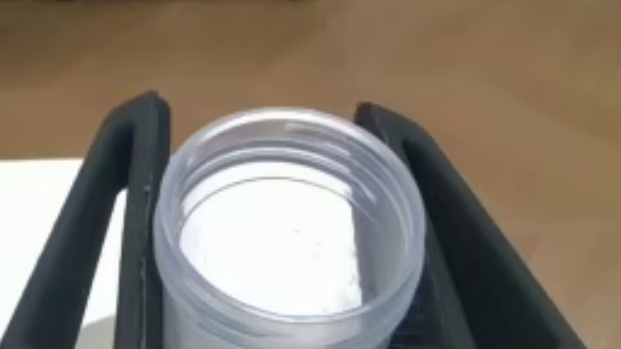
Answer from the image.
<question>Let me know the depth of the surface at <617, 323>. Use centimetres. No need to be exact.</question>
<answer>Roughly 124 cm from the viewpoint.</answer>
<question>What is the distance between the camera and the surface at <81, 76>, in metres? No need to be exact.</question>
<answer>The depth is 1.42 m.</answer>
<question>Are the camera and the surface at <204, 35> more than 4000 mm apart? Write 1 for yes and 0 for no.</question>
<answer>0</answer>
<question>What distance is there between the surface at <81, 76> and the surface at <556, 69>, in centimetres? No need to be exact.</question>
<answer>Around 96 cm.</answer>
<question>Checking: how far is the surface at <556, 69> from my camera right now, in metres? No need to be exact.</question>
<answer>Close to 1.69 m.</answer>
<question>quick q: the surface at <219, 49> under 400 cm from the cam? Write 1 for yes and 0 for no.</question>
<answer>1</answer>
